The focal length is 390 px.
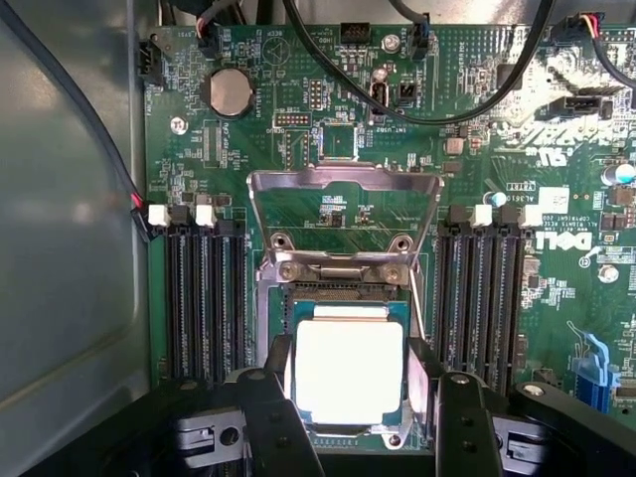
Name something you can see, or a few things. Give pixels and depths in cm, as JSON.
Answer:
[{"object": "single cpu", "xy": [349, 383], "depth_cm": 14.3}]

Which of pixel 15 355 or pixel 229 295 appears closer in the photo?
pixel 15 355

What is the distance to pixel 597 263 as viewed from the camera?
17.7cm

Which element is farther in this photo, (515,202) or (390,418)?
(515,202)

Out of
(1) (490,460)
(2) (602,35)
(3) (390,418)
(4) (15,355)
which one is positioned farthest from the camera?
(2) (602,35)

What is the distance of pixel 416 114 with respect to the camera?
0.571 feet

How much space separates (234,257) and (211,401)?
88 mm

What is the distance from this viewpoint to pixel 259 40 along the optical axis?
175mm

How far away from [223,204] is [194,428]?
11.0cm

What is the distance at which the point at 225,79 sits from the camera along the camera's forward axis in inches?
6.77

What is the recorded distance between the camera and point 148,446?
3.30 inches

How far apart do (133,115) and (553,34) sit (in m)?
0.188

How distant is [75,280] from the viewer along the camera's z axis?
139mm

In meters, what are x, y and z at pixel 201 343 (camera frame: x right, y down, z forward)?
(-0.055, 0.048, 0.186)

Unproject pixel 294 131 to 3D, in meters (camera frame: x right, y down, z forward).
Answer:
(-0.010, -0.051, 0.178)

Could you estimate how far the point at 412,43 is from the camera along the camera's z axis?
6.31 inches

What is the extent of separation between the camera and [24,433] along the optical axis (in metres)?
0.118

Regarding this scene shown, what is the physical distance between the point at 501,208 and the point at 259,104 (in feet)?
0.375
